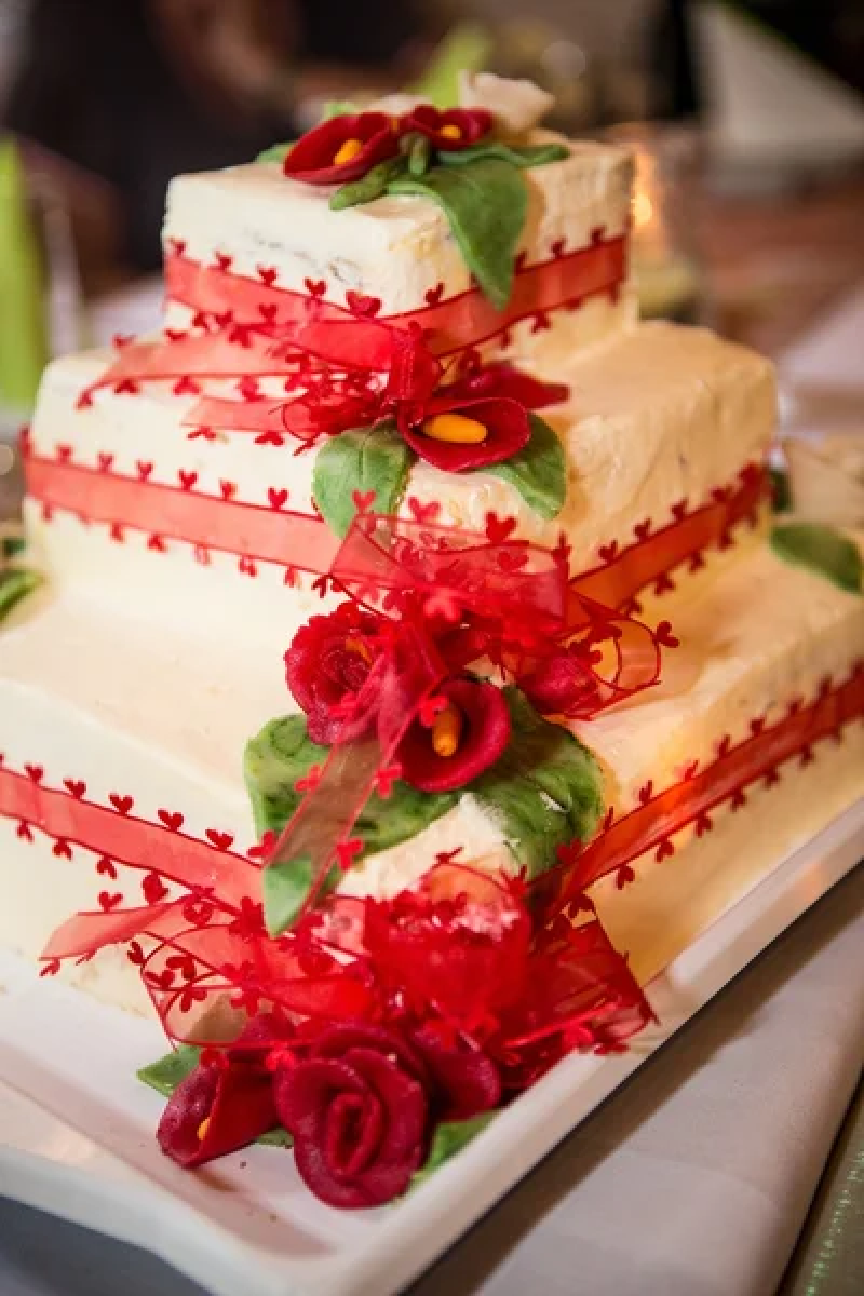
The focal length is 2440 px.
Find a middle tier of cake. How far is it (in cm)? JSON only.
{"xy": [273, 532], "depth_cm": 93.5}
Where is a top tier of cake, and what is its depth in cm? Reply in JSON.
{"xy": [407, 253], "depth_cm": 91.1}
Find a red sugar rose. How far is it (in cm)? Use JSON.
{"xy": [374, 1109], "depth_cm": 82.0}
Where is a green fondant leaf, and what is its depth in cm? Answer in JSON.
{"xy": [284, 800], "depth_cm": 85.6}
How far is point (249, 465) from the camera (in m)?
0.937
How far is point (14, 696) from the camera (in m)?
0.935
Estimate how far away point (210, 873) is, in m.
0.893
